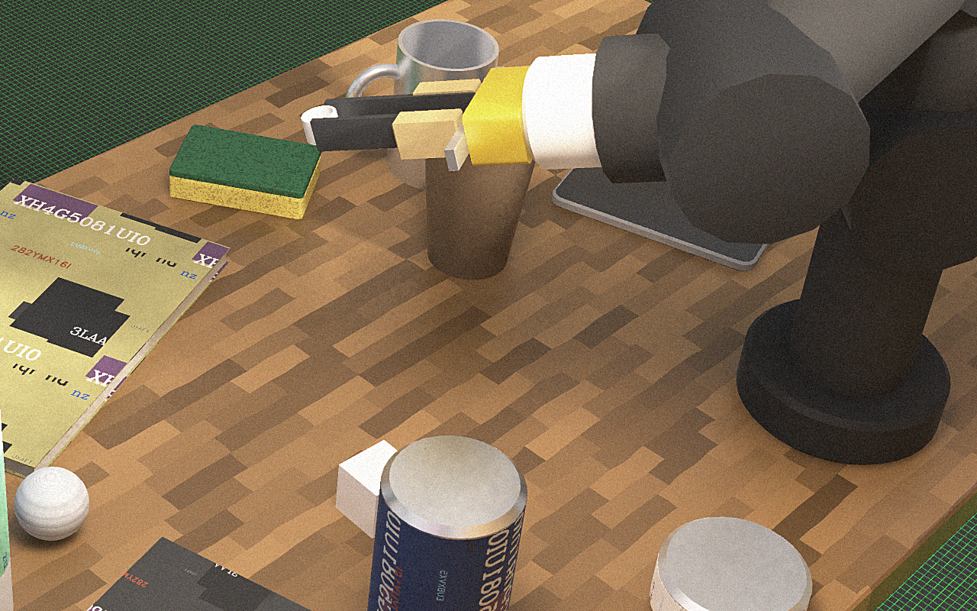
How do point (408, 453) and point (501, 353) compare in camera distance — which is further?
point (501, 353)

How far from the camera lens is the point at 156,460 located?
107.6cm

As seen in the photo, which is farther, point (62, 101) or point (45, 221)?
point (62, 101)

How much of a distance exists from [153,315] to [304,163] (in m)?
0.18

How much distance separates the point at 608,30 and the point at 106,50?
5.342 ft

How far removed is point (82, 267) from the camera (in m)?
1.19

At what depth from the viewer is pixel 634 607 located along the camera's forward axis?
3.364 ft

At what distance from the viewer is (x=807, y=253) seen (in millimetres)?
1313

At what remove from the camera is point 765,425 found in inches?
45.23

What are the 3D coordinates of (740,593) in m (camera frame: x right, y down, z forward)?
(0.134, 0.154, 0.994)

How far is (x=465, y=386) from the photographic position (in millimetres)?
1158

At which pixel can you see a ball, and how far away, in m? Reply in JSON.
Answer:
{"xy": [51, 503], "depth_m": 0.992}

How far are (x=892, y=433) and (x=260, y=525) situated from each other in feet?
1.26

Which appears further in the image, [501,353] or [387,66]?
[387,66]

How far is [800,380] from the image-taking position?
3.750 ft

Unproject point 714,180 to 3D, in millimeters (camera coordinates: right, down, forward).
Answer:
(109, -60, 901)

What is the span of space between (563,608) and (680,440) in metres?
0.17

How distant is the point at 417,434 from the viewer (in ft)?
3.67
